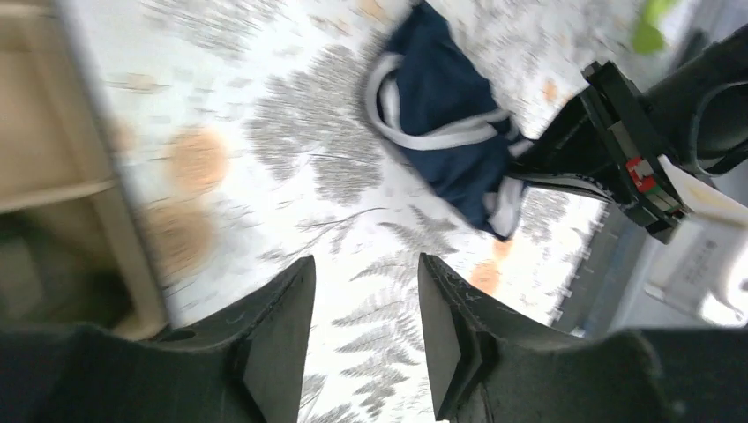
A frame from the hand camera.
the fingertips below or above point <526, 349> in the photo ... above
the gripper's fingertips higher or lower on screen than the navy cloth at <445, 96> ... lower
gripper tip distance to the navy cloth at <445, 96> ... 6.1 in
